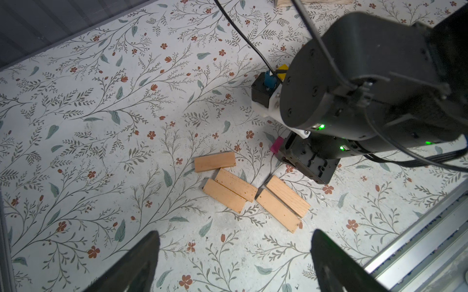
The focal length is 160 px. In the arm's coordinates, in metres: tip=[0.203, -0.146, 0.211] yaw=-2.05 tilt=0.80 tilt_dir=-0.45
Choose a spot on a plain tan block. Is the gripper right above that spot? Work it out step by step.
Plain tan block: pixel (226, 178)
Going straight down, the gripper lands at: (237, 216)
Gap right in the image ~ -0.018 m
Gap up in the image ~ 0.058 m
Image right, in the arm's axes = (cos(yaw), sin(yaw)) = (cos(-2.05), sin(-2.05)) = (-0.461, -0.887)
Image up, in the arm's axes = (-sin(yaw), cos(yaw)) = (0.887, -0.461)
Move = gap right * image right + gap up * image up = -0.018 * (-0.461, -0.887) + 0.058 * (0.887, -0.461) = (0.060, -0.011) m
Target = tip + move = (0.203, -0.146) + (0.060, -0.011) = (0.263, -0.157) m
Length of the move = sqrt(0.060**2 + (-0.011)**2) = 0.061 m
Lined up (within 0.02 m)? 0.061 >= 0.02, so no
